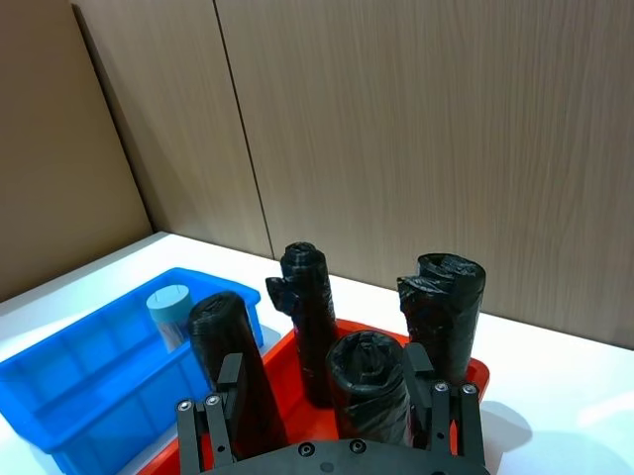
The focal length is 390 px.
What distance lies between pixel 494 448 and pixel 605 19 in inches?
13.70

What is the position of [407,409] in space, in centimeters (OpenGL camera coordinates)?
(4.6, -8.5, -19.3)

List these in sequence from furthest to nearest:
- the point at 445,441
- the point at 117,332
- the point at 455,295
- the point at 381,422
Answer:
the point at 117,332
the point at 455,295
the point at 381,422
the point at 445,441

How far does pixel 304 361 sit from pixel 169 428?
15.5 centimetres

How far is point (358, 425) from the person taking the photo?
0.18 m

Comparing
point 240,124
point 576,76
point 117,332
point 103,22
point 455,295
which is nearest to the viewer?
point 455,295

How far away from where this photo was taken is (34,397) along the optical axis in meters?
0.42

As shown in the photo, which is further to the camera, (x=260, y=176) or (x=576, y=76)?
(x=260, y=176)

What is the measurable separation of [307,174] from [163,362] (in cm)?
31.1

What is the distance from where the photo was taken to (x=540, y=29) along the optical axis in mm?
323

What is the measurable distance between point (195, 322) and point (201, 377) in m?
0.18

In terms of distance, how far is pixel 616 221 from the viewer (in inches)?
13.56

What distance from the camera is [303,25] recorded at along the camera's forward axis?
0.47 m

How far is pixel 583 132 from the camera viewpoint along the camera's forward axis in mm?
332

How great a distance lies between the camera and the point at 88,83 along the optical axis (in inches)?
30.68

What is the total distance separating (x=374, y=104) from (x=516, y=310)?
28.5 centimetres

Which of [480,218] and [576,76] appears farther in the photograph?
[480,218]

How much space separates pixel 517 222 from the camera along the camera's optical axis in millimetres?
399

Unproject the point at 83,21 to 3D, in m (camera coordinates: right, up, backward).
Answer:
(-0.448, 0.420, -0.748)

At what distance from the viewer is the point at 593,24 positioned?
0.30 metres

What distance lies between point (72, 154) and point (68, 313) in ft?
1.09

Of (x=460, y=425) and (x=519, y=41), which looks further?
(x=519, y=41)

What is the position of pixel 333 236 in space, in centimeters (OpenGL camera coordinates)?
(2.6, 0.3, -57.3)
